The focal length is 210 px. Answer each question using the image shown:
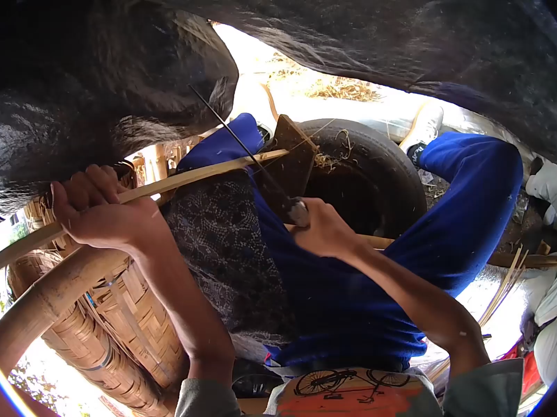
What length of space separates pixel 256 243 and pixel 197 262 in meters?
0.114

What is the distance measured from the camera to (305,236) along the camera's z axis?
0.309 meters

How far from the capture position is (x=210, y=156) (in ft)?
1.417

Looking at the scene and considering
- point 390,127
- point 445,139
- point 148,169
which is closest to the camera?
point 445,139

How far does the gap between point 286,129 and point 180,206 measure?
306 millimetres

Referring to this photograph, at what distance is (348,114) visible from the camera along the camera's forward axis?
0.700 m

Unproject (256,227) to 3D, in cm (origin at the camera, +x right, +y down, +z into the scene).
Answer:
(-3.5, 3.0, 33.2)

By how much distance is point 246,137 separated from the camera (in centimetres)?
56.3

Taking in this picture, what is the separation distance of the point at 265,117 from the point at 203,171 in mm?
728

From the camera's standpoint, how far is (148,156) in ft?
3.480

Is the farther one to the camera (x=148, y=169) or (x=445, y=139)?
(x=148, y=169)

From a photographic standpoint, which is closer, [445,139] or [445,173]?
[445,173]

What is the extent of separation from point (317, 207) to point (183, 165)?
27.2cm

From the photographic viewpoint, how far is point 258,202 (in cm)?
42.1

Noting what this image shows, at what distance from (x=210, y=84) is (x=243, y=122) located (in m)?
0.149

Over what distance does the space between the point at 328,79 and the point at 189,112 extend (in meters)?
0.548

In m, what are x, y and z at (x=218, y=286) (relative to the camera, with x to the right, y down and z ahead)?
(-0.102, 0.135, 0.339)

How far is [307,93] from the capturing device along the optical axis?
0.767 m

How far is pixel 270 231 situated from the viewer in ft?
1.262

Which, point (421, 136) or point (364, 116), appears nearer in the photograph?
point (421, 136)

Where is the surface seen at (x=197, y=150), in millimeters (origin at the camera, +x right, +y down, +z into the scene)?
(-181, -128, 441)

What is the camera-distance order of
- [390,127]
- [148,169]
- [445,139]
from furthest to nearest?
[148,169]
[390,127]
[445,139]

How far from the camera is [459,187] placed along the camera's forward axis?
0.910ft
